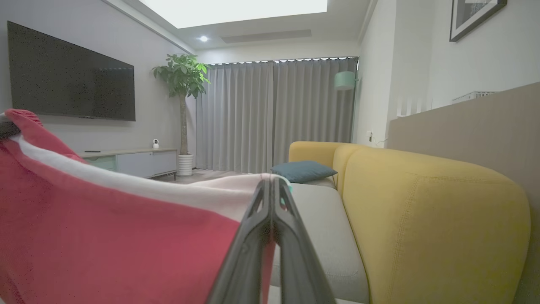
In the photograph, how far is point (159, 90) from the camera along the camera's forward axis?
3185 millimetres

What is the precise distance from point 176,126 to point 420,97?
136.04 inches

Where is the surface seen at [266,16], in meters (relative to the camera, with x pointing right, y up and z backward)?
(-0.054, 2.026, -2.732)

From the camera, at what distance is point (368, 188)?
31.72 inches

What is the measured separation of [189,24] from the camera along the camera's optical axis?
9.713 ft

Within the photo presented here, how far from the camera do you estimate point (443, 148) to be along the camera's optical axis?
2.836ft

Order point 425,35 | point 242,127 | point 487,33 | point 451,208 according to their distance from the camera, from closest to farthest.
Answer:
point 451,208, point 487,33, point 425,35, point 242,127

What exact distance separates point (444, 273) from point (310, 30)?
3630 millimetres

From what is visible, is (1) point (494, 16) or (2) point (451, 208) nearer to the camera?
(2) point (451, 208)

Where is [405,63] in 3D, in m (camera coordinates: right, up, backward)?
(1.049, 0.820, -1.589)

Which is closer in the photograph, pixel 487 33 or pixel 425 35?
pixel 487 33

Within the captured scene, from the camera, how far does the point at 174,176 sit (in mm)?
3341

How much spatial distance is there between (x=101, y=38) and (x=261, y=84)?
7.767ft

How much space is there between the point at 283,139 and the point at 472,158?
328.9cm

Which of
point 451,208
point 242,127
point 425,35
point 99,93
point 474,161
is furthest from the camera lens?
point 242,127

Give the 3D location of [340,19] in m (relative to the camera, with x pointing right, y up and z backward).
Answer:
(0.977, 2.084, -2.846)

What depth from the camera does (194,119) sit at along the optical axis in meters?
4.087

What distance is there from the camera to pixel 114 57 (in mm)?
2446

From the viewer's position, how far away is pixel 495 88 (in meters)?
0.920

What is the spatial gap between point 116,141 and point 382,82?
3.049 metres

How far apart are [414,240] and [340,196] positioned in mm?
945

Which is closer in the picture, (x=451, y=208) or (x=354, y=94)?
(x=451, y=208)

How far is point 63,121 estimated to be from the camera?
197.9cm
